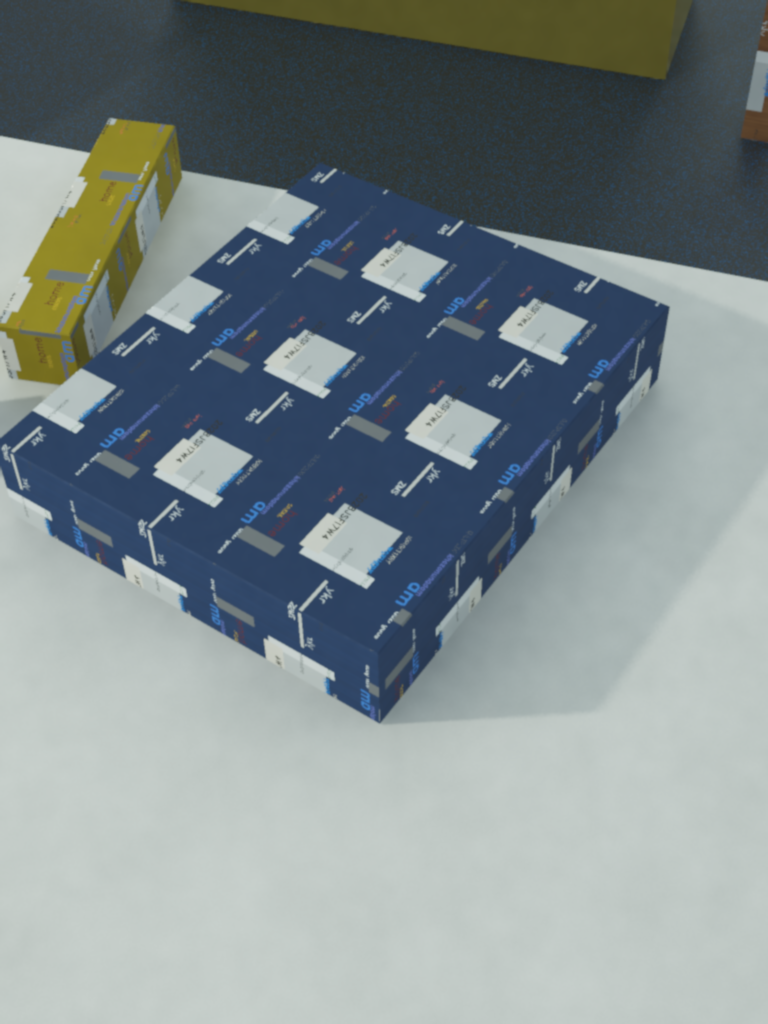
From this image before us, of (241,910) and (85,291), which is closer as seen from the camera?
(241,910)

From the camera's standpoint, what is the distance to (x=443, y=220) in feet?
2.765

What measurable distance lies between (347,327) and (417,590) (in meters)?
0.175

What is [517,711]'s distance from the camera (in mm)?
695

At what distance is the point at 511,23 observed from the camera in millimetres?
2472

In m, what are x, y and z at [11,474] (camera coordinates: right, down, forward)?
(-0.182, -0.018, 0.747)

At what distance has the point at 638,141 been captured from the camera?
2.359 meters

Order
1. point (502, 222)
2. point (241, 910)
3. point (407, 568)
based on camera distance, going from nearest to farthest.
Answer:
point (241, 910), point (407, 568), point (502, 222)

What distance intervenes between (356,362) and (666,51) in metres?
1.837

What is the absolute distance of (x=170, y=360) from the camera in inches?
30.39

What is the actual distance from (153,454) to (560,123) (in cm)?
180.3

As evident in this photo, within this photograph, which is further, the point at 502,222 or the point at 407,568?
the point at 502,222

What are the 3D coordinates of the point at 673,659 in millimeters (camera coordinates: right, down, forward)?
(135, 69, 713)

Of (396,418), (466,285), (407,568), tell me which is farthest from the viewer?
(466,285)

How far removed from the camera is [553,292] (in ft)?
2.632

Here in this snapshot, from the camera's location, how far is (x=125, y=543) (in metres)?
0.723

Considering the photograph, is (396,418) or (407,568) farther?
(396,418)

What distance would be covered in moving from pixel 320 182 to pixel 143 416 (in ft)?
0.663

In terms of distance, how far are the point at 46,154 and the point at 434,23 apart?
166.9 cm

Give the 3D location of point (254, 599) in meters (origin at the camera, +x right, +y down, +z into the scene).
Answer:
(-0.058, 0.039, 0.683)

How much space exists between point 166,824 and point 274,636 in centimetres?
9.7

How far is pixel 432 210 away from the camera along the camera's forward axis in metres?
0.849

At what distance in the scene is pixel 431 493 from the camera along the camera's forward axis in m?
0.711
